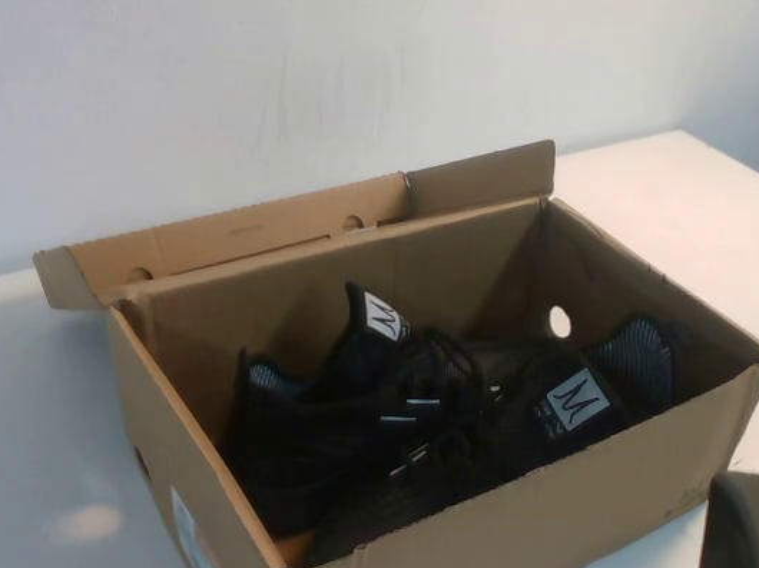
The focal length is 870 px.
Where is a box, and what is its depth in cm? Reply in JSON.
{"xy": [463, 242], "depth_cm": 62.0}
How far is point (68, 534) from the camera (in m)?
0.52
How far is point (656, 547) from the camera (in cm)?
56.4
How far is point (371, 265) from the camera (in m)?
0.58
